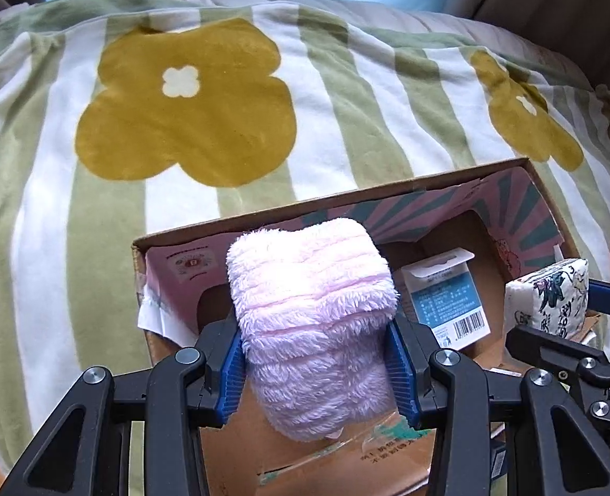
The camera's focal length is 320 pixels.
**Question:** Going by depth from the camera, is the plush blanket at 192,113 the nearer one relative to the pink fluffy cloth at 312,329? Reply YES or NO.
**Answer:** NO.

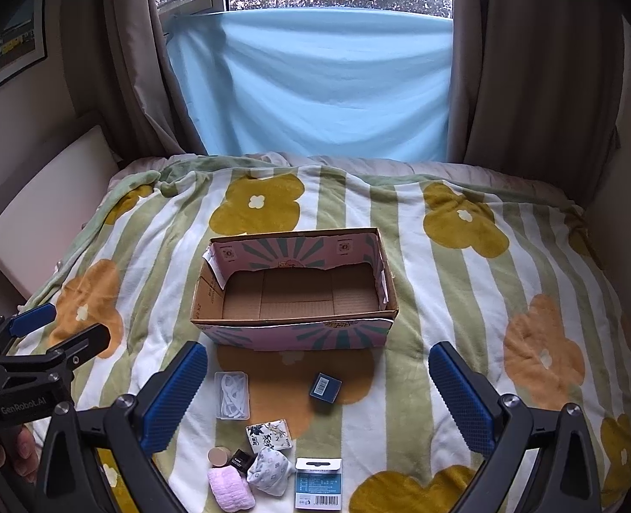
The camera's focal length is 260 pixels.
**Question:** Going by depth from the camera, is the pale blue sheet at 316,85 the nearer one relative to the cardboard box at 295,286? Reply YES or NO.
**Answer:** NO.

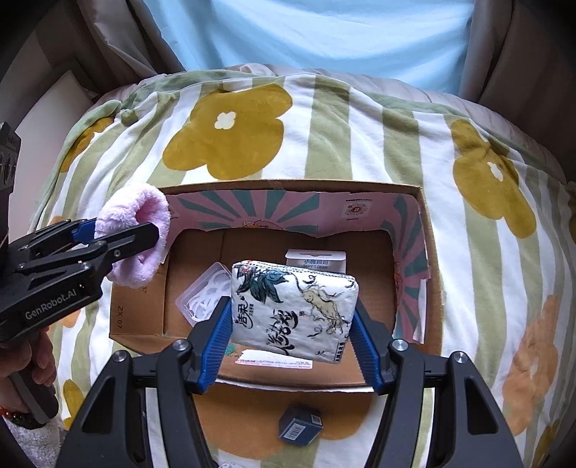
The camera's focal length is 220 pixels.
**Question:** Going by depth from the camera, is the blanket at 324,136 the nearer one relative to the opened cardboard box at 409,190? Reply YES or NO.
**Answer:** NO.

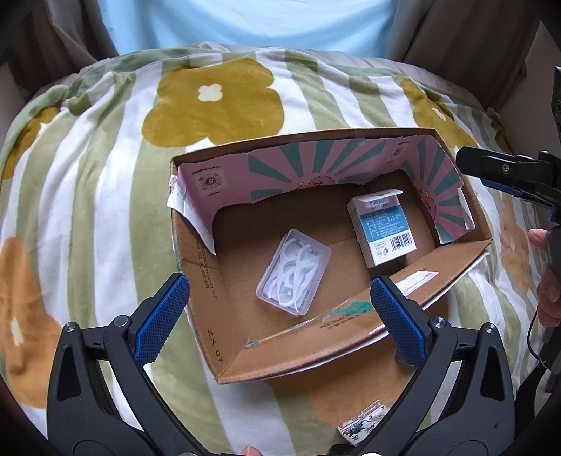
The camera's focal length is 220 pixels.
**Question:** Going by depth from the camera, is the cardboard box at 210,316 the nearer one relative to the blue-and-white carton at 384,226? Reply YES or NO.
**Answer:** YES.

